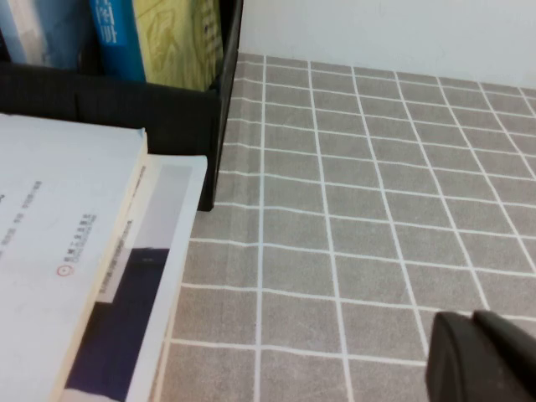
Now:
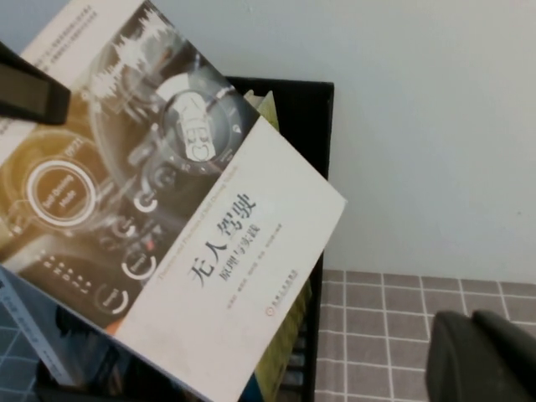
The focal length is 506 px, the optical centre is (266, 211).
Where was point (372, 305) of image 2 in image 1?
[296, 84]
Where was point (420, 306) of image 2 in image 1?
[351, 87]
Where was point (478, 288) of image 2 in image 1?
[415, 79]
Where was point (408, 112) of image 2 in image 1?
out of view
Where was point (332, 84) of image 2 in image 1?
out of view
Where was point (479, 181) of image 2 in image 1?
out of view
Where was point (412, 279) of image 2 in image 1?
[343, 67]
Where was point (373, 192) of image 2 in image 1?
out of view
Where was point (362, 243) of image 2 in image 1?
[288, 12]
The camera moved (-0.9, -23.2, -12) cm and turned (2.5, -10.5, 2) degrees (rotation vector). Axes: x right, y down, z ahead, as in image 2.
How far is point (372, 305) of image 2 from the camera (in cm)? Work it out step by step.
Match in image 1: (296, 84)
Lens distortion: small
Corrected for the turn = (296, 84) rotated by (-2.5, 10.5, -2) degrees = (386, 102)
Disparity in y = 102 - 305 = -203 px
Pixels from centre = 102 - 211 = -109 px
Depth = (focal length * move down - pixels from centre * move ahead) / disparity = (506 * (-23.2) - (-109) * (-12)) / (-203) = (-11739.2 - 1308) / (-203) = -13047.2 / (-203) = 64.3 cm
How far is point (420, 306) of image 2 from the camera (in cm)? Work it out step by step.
Match in image 1: (351, 87)
Lens distortion: small
Corrected for the turn = (351, 87) rotated by (-2.5, 10.5, -2) degrees = (445, 100)
Disparity in y = 100 - 306 = -206 px
Pixels from centre = 100 - 211 = -111 px
Depth = (focal length * move down - pixels from centre * move ahead) / disparity = (506 * (-23.2) - (-111) * (-12)) / (-206) = (-11739.2 - 1332) / (-206) = -13071.2 / (-206) = 63.5 cm
